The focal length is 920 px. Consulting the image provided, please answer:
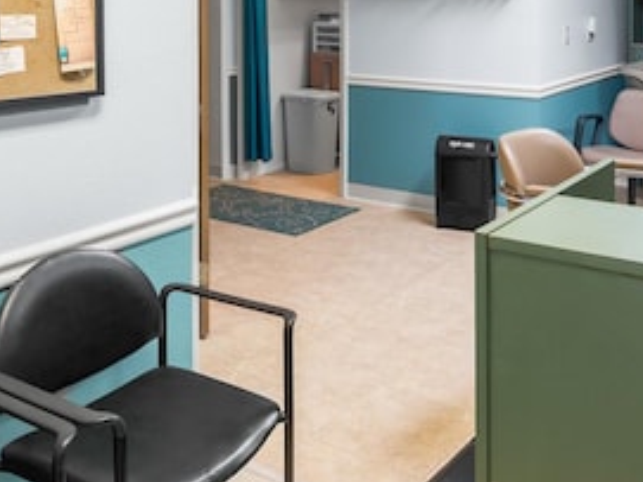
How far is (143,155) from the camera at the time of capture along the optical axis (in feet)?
7.71

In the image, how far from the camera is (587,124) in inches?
232

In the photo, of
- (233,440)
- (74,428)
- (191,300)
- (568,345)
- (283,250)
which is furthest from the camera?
(283,250)

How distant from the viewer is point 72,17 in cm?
206

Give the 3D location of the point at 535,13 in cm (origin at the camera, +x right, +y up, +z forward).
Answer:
(126, 135, 526)

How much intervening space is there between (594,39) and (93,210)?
15.2 ft

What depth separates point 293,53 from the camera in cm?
727

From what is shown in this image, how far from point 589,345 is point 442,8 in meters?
4.64

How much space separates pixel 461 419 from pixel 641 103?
3175 mm

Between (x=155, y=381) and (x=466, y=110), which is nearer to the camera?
(x=155, y=381)

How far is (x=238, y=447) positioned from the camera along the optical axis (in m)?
1.94

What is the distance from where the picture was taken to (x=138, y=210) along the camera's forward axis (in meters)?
2.36

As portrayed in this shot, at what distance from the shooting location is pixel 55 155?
2.13 meters

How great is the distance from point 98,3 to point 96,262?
0.60 meters

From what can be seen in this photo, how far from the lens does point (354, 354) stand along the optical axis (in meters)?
3.74

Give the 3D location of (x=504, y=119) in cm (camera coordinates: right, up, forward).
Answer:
(112, 74, 553)

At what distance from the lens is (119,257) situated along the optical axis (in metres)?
2.20

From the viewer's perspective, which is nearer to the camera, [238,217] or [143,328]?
[143,328]

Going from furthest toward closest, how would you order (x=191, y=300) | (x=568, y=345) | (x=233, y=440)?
(x=191, y=300) > (x=233, y=440) > (x=568, y=345)

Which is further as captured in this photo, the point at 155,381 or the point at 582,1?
the point at 582,1

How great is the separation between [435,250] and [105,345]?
3.20 meters

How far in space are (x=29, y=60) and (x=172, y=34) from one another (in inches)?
18.4

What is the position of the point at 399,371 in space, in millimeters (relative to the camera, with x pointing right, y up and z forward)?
(304, -493, 3565)
